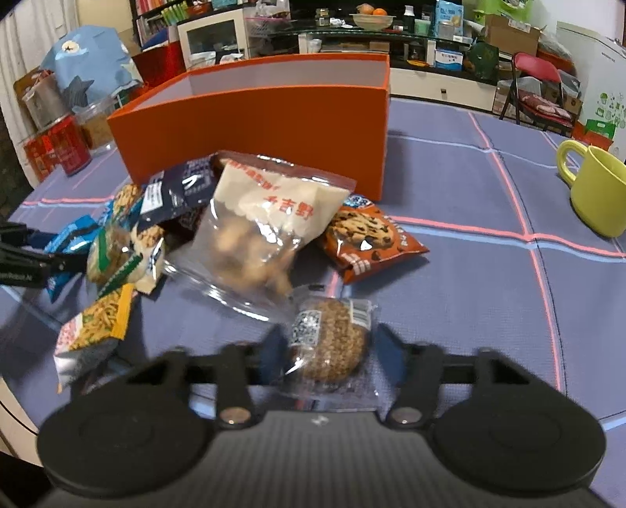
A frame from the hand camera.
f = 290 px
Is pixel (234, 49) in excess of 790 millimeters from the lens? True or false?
True
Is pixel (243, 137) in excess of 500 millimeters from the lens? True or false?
False
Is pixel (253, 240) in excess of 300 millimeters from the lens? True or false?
False
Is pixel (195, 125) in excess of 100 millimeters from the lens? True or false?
True
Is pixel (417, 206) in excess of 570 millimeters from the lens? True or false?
False
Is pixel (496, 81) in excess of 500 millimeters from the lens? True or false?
True
